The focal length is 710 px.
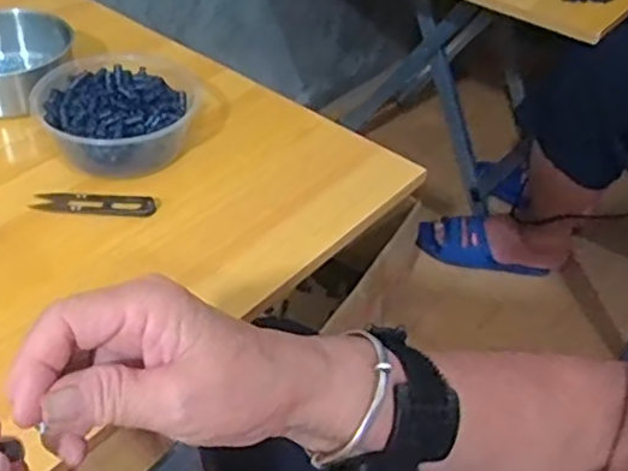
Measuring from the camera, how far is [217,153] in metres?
0.624

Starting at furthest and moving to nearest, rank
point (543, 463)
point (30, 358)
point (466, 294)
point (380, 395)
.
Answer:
point (466, 294), point (543, 463), point (380, 395), point (30, 358)

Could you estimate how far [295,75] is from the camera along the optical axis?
1.293 m

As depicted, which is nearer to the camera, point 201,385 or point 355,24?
point 201,385

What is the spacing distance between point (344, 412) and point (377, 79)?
1.134 meters

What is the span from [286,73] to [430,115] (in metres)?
0.271

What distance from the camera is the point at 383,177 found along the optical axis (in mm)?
588

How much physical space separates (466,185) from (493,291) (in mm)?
180

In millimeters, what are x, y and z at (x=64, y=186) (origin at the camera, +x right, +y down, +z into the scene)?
(-205, -40, 562)

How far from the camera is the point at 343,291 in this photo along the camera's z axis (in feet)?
3.505

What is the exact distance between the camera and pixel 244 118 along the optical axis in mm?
656

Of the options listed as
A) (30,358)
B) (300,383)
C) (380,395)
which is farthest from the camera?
(380,395)

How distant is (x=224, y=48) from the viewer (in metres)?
1.112

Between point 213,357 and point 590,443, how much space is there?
190 millimetres

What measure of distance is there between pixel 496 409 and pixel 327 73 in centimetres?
107.8

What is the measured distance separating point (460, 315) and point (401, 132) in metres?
0.347

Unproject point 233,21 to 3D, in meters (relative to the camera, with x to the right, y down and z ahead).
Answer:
(-0.125, -0.336, 1.090)

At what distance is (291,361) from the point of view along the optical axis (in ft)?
0.886

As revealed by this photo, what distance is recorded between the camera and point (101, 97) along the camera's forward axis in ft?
1.939

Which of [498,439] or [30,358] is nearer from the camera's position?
[30,358]

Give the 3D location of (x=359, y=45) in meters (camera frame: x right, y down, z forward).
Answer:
(0.081, -0.349, 1.297)

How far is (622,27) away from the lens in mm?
782

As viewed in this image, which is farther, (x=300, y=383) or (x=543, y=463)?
(x=543, y=463)
